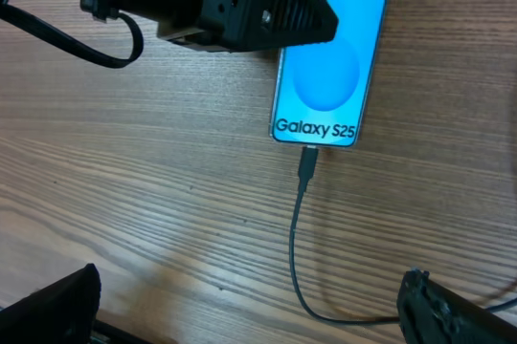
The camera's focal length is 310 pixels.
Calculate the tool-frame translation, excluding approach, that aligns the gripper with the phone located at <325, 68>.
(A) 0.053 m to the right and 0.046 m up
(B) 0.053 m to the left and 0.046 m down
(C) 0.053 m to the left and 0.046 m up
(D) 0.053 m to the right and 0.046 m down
A

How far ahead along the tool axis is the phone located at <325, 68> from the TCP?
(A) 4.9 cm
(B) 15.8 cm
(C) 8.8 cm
B

